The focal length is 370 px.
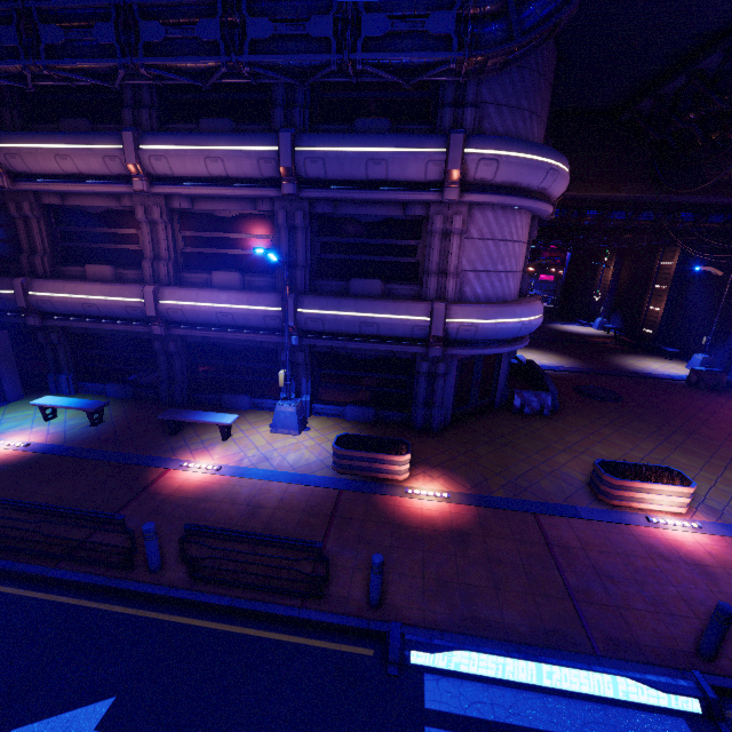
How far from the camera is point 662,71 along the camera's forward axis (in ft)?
42.6

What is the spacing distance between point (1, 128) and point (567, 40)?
18756 millimetres

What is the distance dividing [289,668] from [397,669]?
1706mm

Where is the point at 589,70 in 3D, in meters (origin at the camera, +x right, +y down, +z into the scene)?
(8.01, -10.60, 13.12)

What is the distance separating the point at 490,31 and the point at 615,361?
22.3 m

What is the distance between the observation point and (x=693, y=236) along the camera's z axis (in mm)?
21328

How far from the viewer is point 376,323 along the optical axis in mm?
11750

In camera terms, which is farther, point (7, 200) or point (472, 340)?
point (7, 200)

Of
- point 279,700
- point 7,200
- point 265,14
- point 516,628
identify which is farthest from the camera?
point 7,200

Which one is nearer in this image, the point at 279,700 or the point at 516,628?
the point at 279,700

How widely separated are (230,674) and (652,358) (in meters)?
29.5

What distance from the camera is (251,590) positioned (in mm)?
6871

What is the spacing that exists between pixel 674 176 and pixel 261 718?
78.3 feet

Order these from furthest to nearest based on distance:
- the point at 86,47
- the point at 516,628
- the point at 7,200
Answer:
1. the point at 7,200
2. the point at 86,47
3. the point at 516,628

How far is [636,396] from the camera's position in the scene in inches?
700

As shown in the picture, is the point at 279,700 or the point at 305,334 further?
the point at 305,334

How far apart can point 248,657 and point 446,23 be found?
40.1 feet

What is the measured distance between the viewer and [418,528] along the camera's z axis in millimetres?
8594

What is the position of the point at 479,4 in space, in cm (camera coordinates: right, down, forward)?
(229, -729, 737)

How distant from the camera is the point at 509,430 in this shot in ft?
44.9

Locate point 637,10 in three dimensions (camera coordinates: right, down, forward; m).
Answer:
(7.36, -9.63, 9.92)

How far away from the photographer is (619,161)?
17.0 meters

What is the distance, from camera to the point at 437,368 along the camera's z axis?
12.6m
